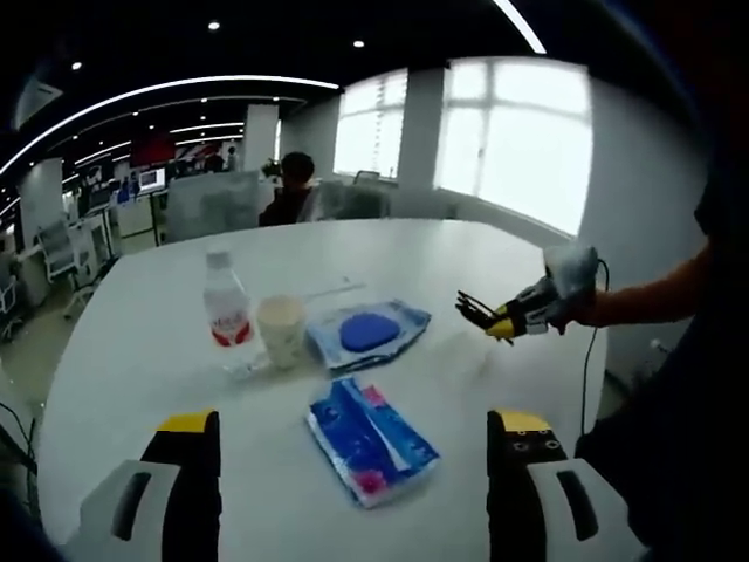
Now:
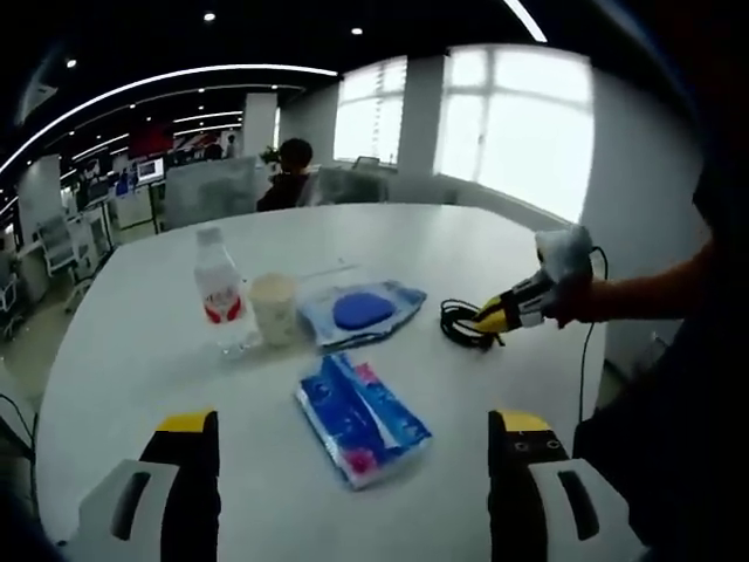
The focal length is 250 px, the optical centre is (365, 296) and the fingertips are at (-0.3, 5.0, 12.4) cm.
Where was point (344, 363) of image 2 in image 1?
[353, 387]
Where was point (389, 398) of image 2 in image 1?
[396, 420]
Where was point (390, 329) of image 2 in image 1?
[396, 351]
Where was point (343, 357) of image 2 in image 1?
[352, 381]
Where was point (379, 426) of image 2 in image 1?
[389, 449]
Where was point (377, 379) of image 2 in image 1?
[385, 402]
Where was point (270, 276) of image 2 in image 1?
[279, 299]
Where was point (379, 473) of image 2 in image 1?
[389, 493]
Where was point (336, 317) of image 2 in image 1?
[343, 339]
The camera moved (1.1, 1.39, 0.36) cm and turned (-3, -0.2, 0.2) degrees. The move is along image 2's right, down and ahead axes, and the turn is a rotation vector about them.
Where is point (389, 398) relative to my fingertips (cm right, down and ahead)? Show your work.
Match in image 1: (396, 420)
Lens distortion: small
Corrected for the turn = (396, 420) rotated by (3, 0.2, -0.2) degrees = (397, 404)
Parallax in x = 397 - 389 = 8 px, too small to triangulate
Depth by eye ≈ 26.7 cm
Right of the camera ≈ 2.7 cm
Down from the camera ≈ 11.7 cm
From the fingertips = (right, down, depth) - fingertips = (2.7, 11.7, 26.7) - (-0.3, 5.0, 12.4) = (3.0, 6.7, 14.3) cm
If I closed now, would that point be between the fingertips? no
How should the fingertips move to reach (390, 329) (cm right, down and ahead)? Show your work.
Match in image 1: (396, 351)
Lens distortion: small
Corrected for the turn = (396, 351) rotated by (3, 0.2, -0.2) degrees = (397, 337)
Parallax in y = 337 - 329 = 8 px, too small to triangulate
Depth by eye ≈ 38.1 cm
Right of the camera = (x - centre x) × depth / focal length = (390 - 365) × 38.1 / 250 = 3.8 cm
Down from the camera = (y - centre y) × depth / focal length = (329 - 296) × 38.1 / 250 = 5.0 cm
From the fingertips = (right, down, depth) - fingertips = (3.8, 5.0, 38.1) - (-0.3, 5.0, 12.4) = (4.1, 0.0, 25.7) cm
If I closed now, would that point be between the fingertips? no
